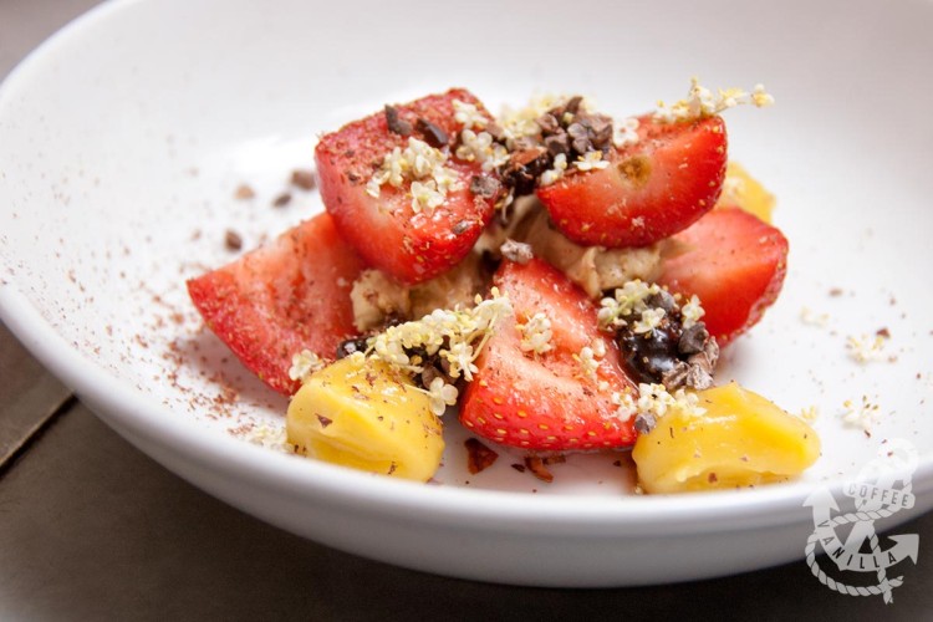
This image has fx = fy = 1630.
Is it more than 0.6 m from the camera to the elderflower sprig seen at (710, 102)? Nope
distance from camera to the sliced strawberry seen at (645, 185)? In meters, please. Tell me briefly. The range from the camera to the sliced strawberry seen at (645, 185) is 0.276 m.
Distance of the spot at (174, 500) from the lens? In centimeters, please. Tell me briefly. From where the picture was taken, the spot at (174, 500) is about 26.8 cm away.
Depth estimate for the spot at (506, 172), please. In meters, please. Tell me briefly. The distance between the lens and the spot at (506, 172) is 0.283 m.
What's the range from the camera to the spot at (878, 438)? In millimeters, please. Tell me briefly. The spot at (878, 438) has a depth from the camera of 276 mm.
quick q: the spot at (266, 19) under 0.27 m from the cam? Nope
